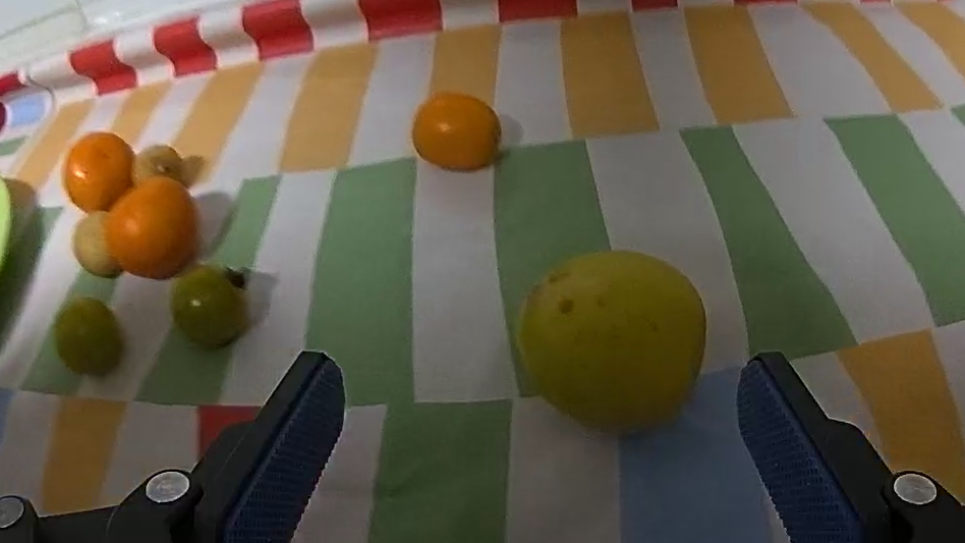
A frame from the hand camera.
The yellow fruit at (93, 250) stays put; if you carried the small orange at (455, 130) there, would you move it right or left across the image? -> left
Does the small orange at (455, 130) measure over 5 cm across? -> no
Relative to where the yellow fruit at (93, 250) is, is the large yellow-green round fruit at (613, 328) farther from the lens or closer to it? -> closer
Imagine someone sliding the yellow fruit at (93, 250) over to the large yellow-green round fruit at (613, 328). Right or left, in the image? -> right
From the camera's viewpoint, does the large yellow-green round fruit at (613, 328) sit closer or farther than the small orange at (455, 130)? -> closer
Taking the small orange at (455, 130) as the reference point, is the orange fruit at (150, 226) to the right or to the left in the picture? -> left
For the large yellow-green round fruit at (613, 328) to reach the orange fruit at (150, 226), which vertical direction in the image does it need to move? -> up
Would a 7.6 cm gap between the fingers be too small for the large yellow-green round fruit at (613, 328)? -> no
